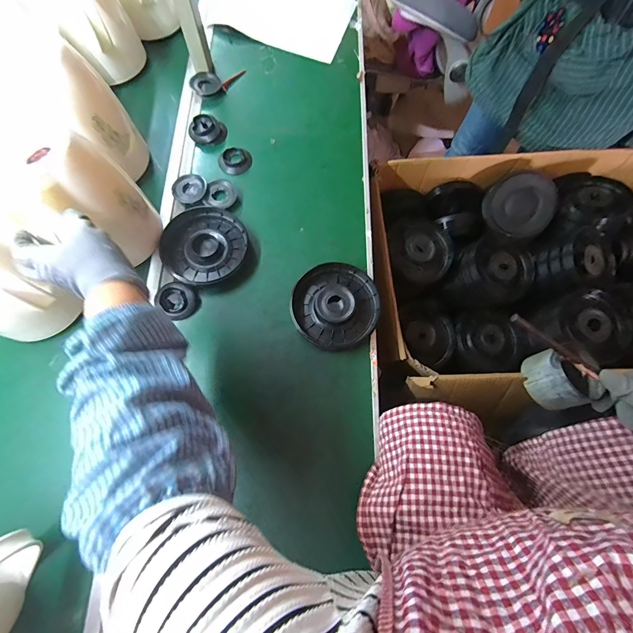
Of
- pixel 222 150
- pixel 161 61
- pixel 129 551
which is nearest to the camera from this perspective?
pixel 129 551

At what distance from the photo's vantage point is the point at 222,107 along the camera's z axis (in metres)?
0.660

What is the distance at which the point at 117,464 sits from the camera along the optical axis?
0.821 ft

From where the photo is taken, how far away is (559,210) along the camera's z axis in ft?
2.393

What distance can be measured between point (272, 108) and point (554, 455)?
0.783 meters

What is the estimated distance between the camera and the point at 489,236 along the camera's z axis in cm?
70.8

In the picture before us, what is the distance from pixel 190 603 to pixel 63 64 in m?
0.608

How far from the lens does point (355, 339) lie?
0.518 meters

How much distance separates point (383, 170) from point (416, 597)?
0.692 m

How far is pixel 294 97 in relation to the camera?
26.78 inches

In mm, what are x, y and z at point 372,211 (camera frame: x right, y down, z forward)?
(105, -198, 614)

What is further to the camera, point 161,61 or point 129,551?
point 161,61

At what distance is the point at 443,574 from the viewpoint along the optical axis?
233mm

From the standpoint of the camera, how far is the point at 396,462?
416mm

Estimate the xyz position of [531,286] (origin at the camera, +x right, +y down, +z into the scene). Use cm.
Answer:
(43.8, -6.1, 66.5)

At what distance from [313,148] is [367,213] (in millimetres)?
188

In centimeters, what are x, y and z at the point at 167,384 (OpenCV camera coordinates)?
(-13.8, 6.3, 30.3)

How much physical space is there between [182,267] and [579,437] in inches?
24.93

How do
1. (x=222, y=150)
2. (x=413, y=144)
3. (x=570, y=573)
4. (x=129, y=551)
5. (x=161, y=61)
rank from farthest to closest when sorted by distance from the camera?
(x=413, y=144) > (x=161, y=61) > (x=222, y=150) > (x=129, y=551) > (x=570, y=573)

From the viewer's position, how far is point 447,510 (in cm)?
37.7

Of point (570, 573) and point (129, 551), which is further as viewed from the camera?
point (129, 551)

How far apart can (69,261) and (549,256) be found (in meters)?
0.819
